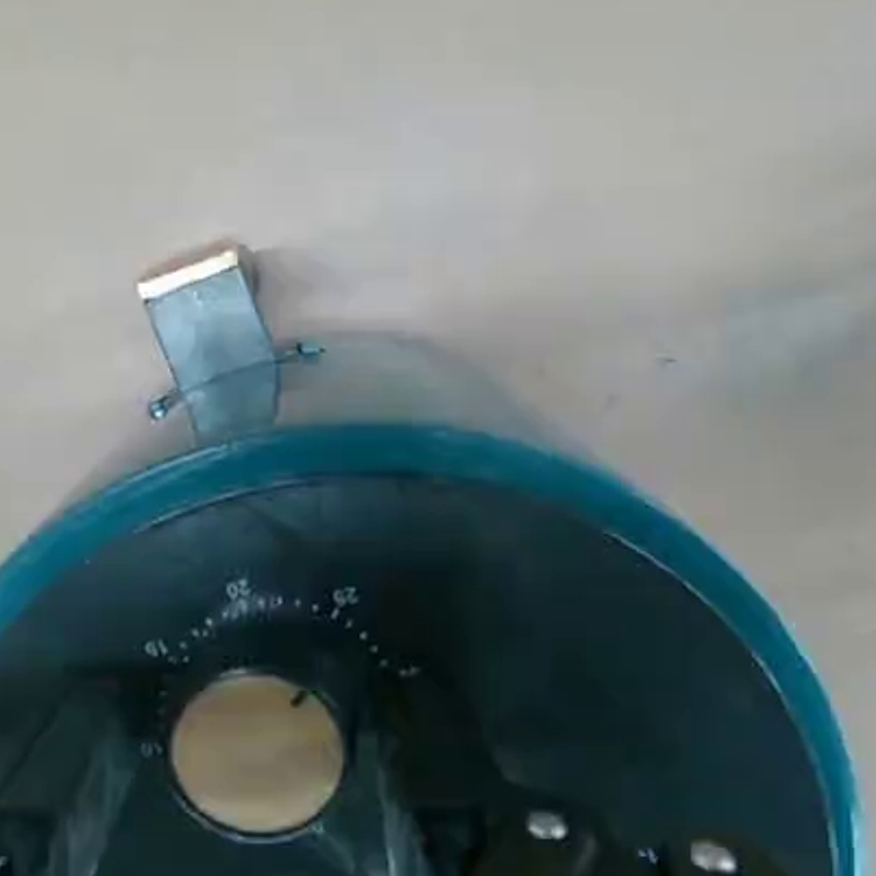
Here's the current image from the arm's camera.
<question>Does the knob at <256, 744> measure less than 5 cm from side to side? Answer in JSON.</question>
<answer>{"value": true}</answer>
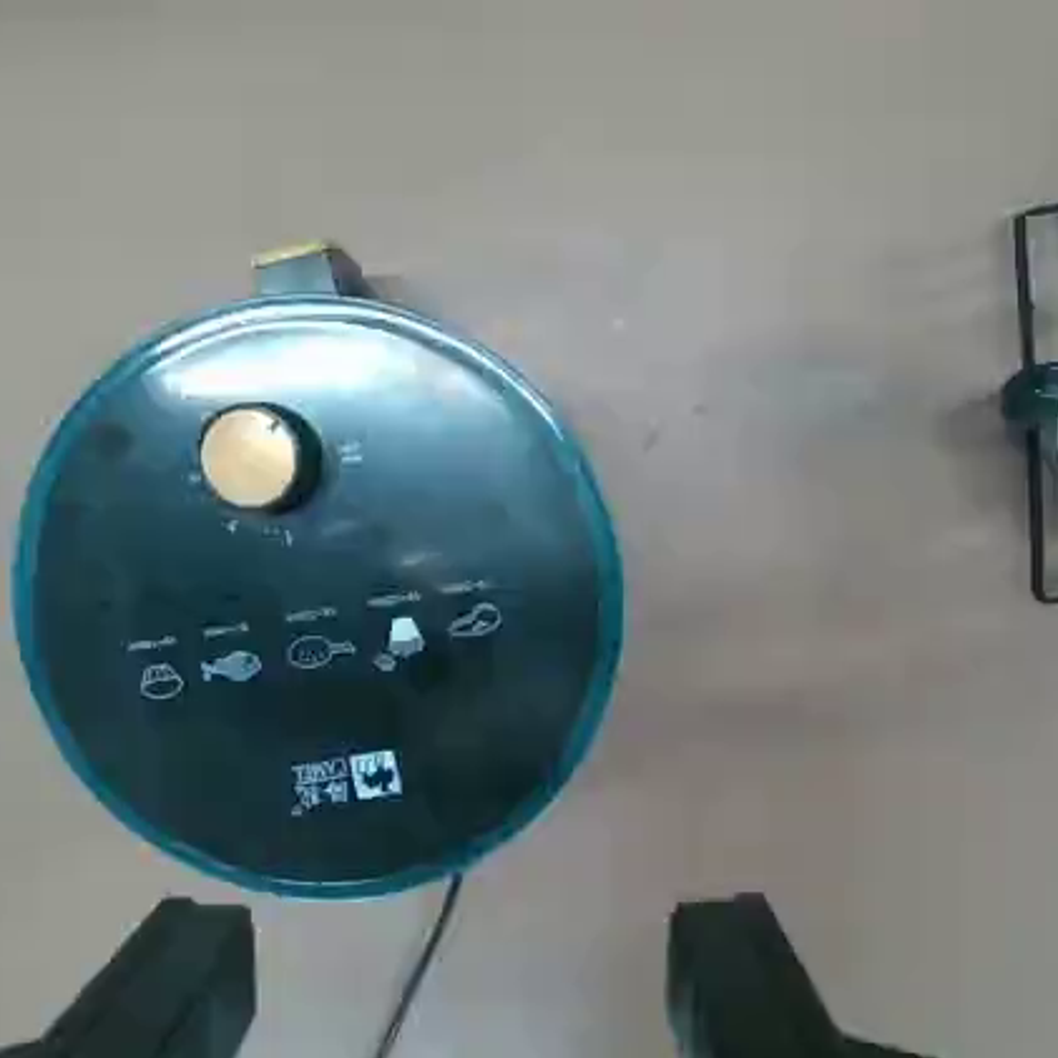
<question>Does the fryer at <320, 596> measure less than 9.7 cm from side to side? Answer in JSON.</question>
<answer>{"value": false}</answer>
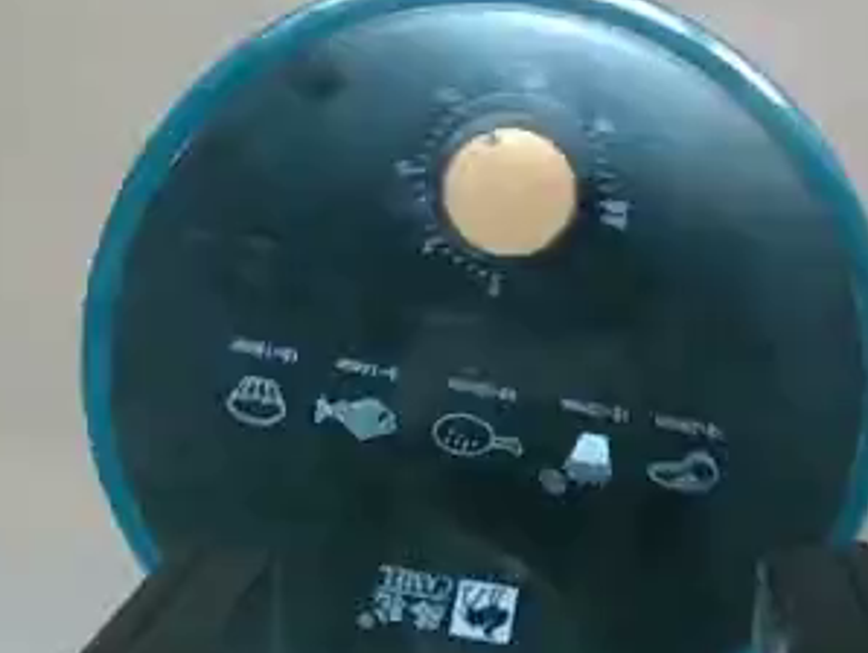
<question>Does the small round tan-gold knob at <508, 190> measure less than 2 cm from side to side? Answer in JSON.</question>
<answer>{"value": false}</answer>
